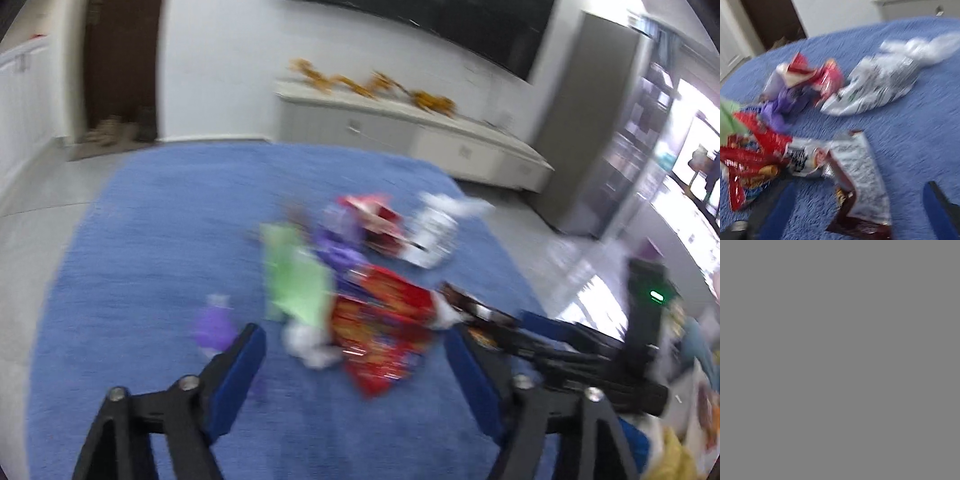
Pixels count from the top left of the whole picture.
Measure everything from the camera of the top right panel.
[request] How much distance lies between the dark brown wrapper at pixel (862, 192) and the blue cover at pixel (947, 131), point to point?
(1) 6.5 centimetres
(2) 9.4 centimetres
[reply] (2) 9.4 centimetres
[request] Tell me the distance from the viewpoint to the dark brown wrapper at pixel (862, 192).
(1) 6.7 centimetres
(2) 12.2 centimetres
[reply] (2) 12.2 centimetres
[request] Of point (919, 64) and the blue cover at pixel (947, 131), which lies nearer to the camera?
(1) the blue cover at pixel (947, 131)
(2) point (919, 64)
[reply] (1) the blue cover at pixel (947, 131)
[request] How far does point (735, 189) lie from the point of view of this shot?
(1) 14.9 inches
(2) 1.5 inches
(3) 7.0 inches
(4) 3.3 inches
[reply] (3) 7.0 inches
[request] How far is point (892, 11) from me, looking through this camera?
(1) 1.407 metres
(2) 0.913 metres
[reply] (2) 0.913 metres
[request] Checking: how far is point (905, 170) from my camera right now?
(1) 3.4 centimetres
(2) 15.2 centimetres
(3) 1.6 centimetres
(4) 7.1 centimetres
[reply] (2) 15.2 centimetres
